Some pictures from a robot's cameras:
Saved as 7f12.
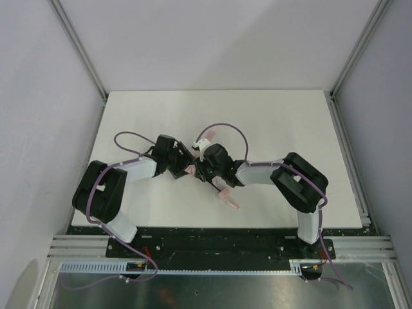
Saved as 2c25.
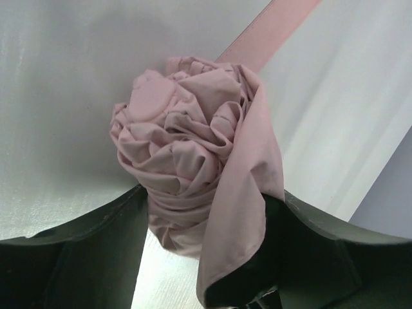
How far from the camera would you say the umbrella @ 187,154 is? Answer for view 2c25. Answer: 9.6 cm
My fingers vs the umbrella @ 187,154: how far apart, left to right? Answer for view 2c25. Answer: 0.6 cm to the left
